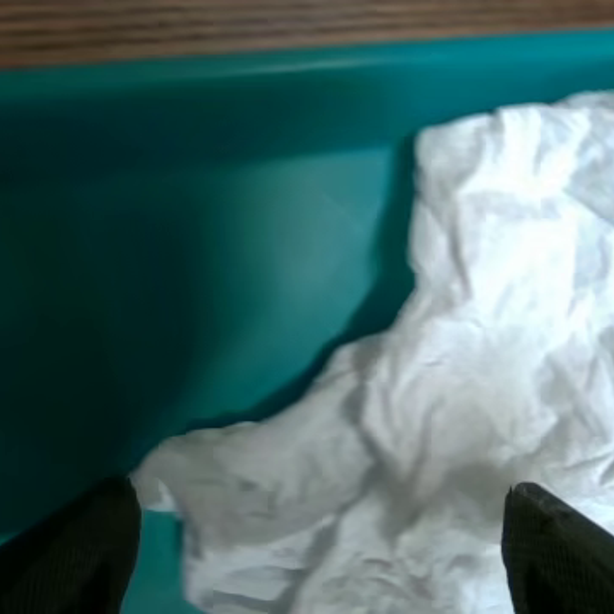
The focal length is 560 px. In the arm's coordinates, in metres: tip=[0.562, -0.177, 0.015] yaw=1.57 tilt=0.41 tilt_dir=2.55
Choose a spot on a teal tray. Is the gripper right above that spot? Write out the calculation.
Teal tray: pixel (92, 241)
Going straight down, the gripper lands at: (309, 487)
Offset right in the image ≈ -0.037 m
Offset up in the image ≈ 0.044 m
Image right, in the arm's axes = (cos(yaw), sin(yaw)) = (cos(1.57), sin(1.57)) = (0.001, 1.000)
Image up, in the arm's axes = (-sin(yaw), cos(yaw)) = (-1.000, 0.001)
Move = offset right * image right + offset up * image up = -0.037 * (0.001, 1.000) + 0.044 * (-1.000, 0.001) = (-0.044, -0.037) m
Goal = tip + move = (0.562, -0.177) + (-0.044, -0.037) = (0.518, -0.214) m
Length of the move = sqrt((-0.044)^2 + (-0.037)^2) = 0.057 m
Lined up (within 0.02 m)? 0.057 >= 0.02, so no
